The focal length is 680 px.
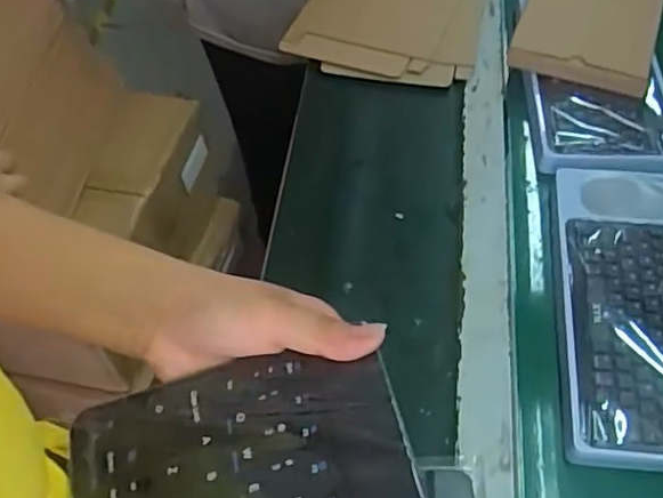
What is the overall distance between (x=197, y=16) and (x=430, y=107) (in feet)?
1.752

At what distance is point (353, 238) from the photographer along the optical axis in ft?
2.457

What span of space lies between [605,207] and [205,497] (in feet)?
1.856

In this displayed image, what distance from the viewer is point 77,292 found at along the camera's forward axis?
34.0 centimetres

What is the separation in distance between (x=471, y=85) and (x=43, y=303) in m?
0.673

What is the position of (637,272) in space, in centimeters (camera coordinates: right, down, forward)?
(31.2, 2.4, 66.9)

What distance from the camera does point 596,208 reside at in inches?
28.30

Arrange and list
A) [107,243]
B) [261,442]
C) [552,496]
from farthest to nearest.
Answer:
[552,496] > [107,243] > [261,442]

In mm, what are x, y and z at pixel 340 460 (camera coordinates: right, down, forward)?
(4, 93, 302)

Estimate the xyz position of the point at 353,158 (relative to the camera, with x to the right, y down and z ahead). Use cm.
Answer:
(2.7, -10.8, 81.4)

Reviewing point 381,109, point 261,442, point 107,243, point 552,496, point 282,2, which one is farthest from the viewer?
point 282,2

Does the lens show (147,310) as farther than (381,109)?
No

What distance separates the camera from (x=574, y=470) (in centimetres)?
59.0

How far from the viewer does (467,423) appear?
60.6cm

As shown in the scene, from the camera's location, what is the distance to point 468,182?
0.773 m

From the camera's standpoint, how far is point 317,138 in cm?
84.4

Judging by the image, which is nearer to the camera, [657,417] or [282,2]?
[657,417]

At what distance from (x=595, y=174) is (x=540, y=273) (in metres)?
0.144

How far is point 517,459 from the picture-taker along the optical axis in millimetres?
588

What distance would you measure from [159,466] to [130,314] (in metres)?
0.071

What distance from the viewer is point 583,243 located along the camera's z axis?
0.695 meters

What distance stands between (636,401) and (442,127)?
396 millimetres

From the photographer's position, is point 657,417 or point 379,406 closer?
point 379,406
